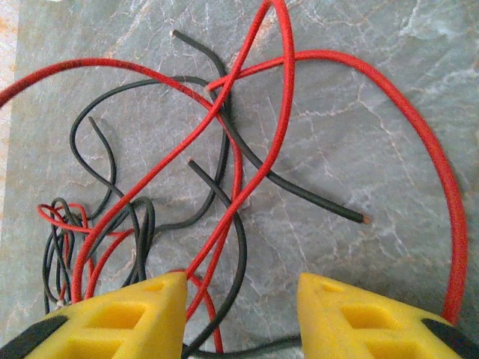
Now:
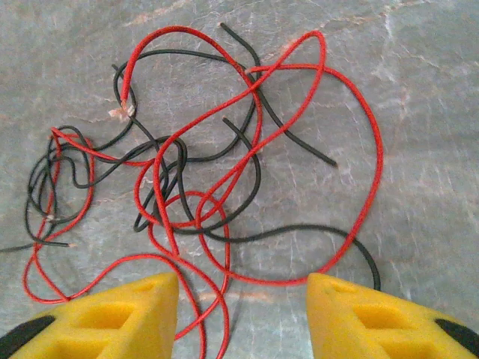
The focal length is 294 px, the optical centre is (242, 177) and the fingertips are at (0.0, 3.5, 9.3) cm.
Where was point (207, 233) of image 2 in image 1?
[194, 352]
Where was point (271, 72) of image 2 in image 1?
[231, 82]
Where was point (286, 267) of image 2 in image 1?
out of view
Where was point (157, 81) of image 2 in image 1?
[128, 125]
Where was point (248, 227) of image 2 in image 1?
[249, 328]
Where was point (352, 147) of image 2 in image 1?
[389, 182]
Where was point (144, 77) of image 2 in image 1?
[117, 123]
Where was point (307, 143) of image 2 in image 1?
[312, 185]
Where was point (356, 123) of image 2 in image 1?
[389, 133]
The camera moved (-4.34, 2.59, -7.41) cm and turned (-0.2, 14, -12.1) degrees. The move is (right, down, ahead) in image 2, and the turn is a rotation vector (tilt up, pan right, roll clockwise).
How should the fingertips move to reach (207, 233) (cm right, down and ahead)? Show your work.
In image 1: (194, 352)
Lens distortion: small
Corrected for the turn = (194, 352) rotated by (0.2, -14, 12.1) degrees = (76, 343)
Parallax in x = 76 - 207 = -131 px
Pixels from centre = 76 - 242 = -166 px
Depth = (focal length * move right - pixels from centre * move ahead) / parallax = (294 * (-4.34) - (-166) * (-7.41)) / (-131) = (-1275.96 - 1230.06) / (-131) = -2506.02 / (-131) = 19.1 cm
Right of the camera = (x - centre x) * depth / focal length = (207 - 242) * 19.1 / 294 = -2.3 cm
Down from the camera = (y - centre y) * depth / focal length = (233 - 177) * 19.1 / 294 = 3.6 cm
Offset = (right, down, depth) - fingertips = (-2.3, 3.6, 19.1) - (0.0, 3.5, 9.3) = (-2.3, 0.1, 9.8) cm
Between the fingers? no
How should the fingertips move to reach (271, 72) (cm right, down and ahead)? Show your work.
In image 1: (231, 82)
Lens distortion: small
Corrected for the turn = (231, 82) rotated by (0.2, -14, 12.1) degrees = (179, 70)
Parallax in x = 179 - 271 = -92 px
Pixels from centre = 179 - 242 = -63 px
Depth = (focal length * move right - pixels from centre * move ahead) / parallax = (294 * (-4.34) - (-63) * (-7.41)) / (-92) = (-1275.96 - 466.83) / (-92) = -1742.79 / (-92) = 18.9 cm
Right of the camera = (x - centre x) * depth / focal length = (271 - 242) * 18.9 / 294 = 1.9 cm
Down from the camera = (y - centre y) * depth / focal length = (72 - 177) * 18.9 / 294 = -6.7 cm
Offset = (right, down, depth) - fingertips = (1.9, -6.7, 18.9) - (0.0, 3.5, 9.3) = (1.9, -10.2, 9.6) cm
Between the fingers? no
